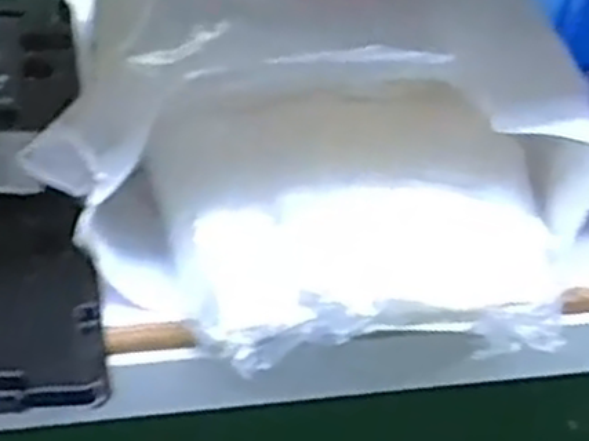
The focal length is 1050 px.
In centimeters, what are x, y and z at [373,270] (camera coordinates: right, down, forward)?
(3.3, 2.1, 45.4)

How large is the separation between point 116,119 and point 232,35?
58mm

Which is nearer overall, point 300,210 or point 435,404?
point 300,210

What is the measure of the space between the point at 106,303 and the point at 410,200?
14.0cm

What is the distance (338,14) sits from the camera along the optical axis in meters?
0.43

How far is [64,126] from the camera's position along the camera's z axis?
15.98 inches

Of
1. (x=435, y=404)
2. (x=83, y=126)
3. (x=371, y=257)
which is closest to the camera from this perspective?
(x=83, y=126)

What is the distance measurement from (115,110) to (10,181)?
117mm

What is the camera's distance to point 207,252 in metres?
0.45

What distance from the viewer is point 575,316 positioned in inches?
20.84

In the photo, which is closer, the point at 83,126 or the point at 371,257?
the point at 83,126

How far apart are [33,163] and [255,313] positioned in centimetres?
11.2

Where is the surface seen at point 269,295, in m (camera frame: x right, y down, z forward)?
(-0.011, 0.032, 0.445)

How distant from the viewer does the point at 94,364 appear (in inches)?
17.08

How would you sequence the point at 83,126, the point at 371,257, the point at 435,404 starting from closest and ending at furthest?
1. the point at 83,126
2. the point at 371,257
3. the point at 435,404

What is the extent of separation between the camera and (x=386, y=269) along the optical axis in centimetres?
45.7

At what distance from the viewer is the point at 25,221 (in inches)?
19.12

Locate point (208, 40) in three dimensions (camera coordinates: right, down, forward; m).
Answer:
(-0.034, -0.072, 0.418)

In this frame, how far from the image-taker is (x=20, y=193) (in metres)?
0.50

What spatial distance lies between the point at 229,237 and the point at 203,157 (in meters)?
0.04

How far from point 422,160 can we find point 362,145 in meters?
0.03

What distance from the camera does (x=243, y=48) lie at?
416 millimetres
